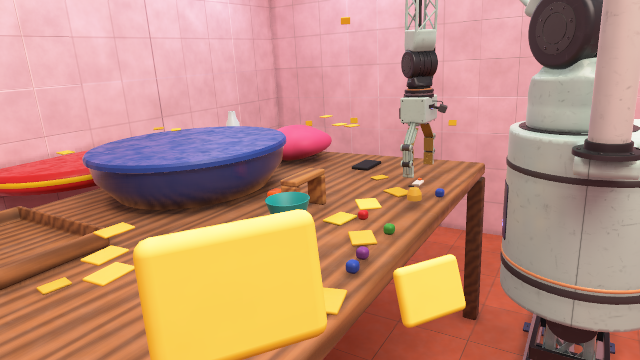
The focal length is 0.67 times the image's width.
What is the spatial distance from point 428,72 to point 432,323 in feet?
3.780

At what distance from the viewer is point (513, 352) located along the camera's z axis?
1.710 m

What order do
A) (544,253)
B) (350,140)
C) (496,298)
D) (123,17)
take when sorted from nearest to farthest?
(544,253) → (496,298) → (123,17) → (350,140)

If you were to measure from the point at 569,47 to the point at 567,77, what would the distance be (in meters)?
0.050

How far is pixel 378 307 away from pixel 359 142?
1.391m

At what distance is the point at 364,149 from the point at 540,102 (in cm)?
235.4

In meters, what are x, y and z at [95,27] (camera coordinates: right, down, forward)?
(-1.104, -0.750, 2.133)

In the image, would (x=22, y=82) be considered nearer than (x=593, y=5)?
No

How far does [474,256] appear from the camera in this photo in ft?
6.054

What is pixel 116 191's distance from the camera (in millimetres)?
1372

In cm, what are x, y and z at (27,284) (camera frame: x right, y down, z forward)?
(-66.2, 23.6, 98.1)

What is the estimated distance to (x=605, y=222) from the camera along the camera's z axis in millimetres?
712

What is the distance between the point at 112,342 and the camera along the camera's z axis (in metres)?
0.755

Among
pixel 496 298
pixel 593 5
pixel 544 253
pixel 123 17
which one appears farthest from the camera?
pixel 123 17

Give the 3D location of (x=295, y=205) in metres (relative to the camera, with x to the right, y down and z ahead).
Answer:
(-0.057, 0.060, 1.013)

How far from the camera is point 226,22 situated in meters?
2.880

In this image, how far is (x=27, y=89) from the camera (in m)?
1.902

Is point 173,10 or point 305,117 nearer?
point 173,10

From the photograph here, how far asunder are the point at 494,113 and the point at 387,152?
2.467 feet

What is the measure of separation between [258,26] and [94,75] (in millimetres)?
1347

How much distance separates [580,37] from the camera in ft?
2.330

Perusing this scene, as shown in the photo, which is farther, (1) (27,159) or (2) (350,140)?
(2) (350,140)

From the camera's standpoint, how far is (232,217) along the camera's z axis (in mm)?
1335
